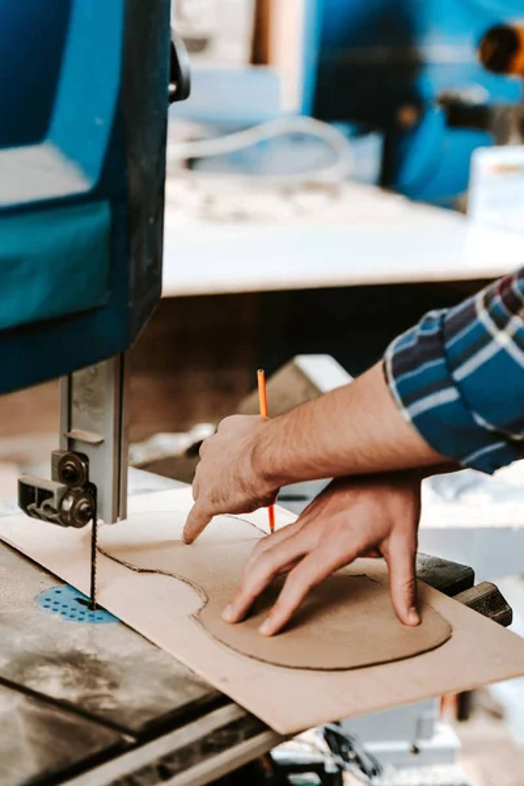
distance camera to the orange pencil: 1.54 m
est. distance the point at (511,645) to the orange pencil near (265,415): 0.30 m
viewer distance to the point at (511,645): 1.42 m
